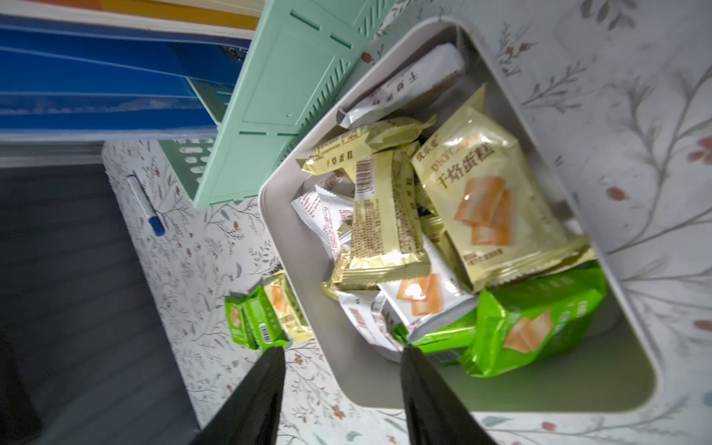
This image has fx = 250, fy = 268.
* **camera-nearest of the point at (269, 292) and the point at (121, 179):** the point at (269, 292)
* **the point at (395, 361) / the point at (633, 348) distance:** 14.9 cm
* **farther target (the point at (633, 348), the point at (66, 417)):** the point at (66, 417)
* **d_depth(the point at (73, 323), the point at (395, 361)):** 32.6 cm
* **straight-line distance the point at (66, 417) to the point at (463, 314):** 79.1 cm
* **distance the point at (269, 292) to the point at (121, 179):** 55.9 cm
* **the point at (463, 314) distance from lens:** 15.3 cm
